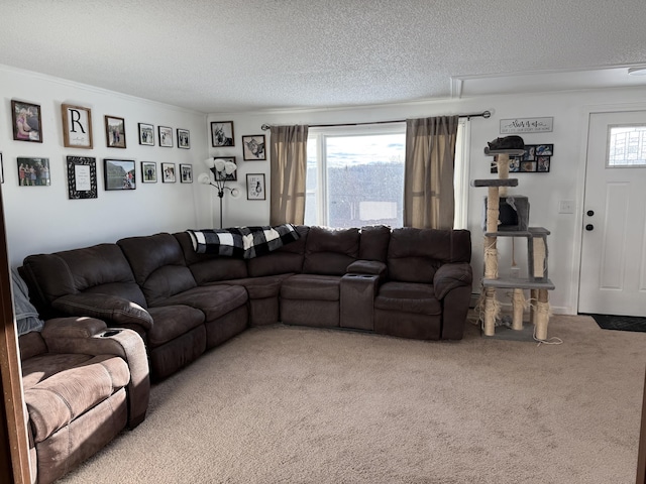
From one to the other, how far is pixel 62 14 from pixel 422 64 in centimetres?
225

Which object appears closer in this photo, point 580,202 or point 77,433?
point 77,433

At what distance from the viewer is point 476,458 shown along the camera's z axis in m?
2.24

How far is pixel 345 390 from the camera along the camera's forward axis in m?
2.99

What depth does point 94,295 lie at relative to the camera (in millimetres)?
2975

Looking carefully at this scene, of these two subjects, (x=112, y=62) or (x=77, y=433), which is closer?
(x=77, y=433)

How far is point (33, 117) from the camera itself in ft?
11.0

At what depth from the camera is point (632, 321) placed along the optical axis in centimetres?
429

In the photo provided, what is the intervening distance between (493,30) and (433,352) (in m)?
2.35

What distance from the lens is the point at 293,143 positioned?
16.8 ft

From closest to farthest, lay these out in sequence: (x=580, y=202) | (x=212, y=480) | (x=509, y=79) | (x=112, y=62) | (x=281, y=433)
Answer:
(x=212, y=480), (x=281, y=433), (x=112, y=62), (x=509, y=79), (x=580, y=202)

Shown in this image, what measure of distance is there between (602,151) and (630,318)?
1.63 metres

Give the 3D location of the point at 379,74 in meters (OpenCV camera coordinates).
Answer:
(0.44, -1.31, 3.52)

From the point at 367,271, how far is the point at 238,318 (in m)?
1.26

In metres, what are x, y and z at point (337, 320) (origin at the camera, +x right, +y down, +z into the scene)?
(0.13, 0.72, 4.17)

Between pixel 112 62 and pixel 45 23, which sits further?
pixel 112 62

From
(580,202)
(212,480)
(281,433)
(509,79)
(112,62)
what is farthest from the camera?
(580,202)

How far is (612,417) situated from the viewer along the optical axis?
2598 mm

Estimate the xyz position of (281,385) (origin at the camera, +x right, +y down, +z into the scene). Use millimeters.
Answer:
(-284, 975, 3064)

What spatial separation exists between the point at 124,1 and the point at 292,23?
817mm

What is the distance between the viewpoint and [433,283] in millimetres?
4105

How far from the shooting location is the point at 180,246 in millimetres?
4363

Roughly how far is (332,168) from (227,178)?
1.28m
